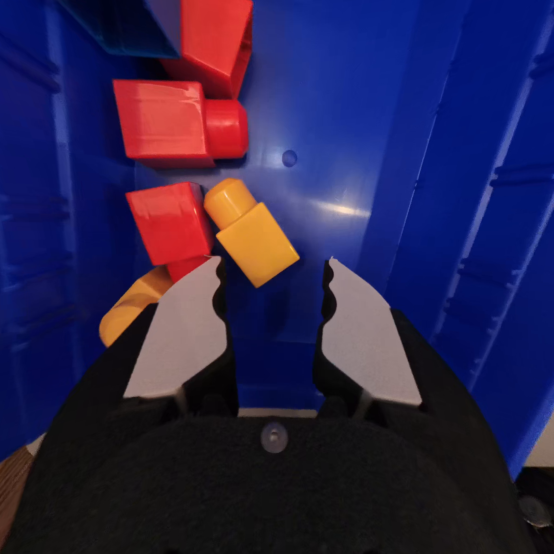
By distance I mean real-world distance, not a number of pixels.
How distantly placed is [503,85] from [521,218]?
0.069m

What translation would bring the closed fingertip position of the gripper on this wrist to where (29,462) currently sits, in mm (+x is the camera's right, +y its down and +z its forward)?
(-294, 231, 134)

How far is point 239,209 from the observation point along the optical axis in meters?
0.121

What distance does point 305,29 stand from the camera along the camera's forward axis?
131 millimetres

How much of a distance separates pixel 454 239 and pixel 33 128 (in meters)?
0.195

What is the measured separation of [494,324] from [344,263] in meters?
0.089

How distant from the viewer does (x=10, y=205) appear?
77 mm

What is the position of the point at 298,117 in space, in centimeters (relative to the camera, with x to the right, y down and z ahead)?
(1.3, -9.8, 14.3)

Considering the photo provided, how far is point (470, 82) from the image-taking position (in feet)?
0.432

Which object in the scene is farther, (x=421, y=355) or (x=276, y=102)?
(x=276, y=102)

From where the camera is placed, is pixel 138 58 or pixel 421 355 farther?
pixel 138 58

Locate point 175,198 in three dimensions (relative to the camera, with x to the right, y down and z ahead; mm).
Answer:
(-50, -39, 115)

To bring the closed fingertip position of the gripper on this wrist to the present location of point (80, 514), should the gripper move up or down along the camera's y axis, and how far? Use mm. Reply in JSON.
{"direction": "down", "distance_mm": 50}

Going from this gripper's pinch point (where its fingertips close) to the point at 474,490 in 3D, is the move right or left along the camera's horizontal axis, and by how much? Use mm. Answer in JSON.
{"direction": "right", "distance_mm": 40}

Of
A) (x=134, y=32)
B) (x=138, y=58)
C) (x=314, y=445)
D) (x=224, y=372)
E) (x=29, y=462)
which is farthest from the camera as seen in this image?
(x=29, y=462)

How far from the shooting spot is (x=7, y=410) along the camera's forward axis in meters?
0.086

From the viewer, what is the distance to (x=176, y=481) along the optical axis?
1.69 inches

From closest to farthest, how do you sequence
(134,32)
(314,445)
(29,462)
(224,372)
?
(314,445)
(224,372)
(134,32)
(29,462)

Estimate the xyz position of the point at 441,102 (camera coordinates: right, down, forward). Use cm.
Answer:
(10.5, -11.1, 14.8)

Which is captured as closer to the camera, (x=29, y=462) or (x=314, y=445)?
(x=314, y=445)

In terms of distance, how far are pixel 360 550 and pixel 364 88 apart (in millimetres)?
196

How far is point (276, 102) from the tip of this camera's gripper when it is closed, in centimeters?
9.4

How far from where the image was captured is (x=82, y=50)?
92 millimetres

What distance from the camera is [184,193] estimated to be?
114 millimetres

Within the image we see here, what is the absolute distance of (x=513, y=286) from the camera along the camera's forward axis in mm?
106

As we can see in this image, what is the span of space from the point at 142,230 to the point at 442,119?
0.625 ft

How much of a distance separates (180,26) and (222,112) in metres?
0.032
